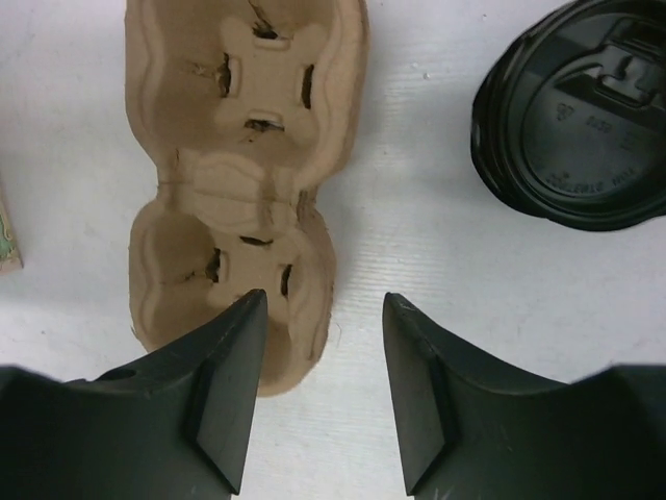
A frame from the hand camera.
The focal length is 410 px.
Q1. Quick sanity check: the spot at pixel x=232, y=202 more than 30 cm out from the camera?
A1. No.

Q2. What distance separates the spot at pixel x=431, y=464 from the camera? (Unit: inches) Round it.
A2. 3 in.

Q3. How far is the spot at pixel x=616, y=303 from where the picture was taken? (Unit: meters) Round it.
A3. 0.24 m.

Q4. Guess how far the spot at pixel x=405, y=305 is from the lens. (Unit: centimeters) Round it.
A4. 13 cm.

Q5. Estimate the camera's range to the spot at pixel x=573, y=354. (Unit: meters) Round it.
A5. 0.25 m.

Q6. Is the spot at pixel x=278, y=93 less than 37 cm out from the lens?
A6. Yes.

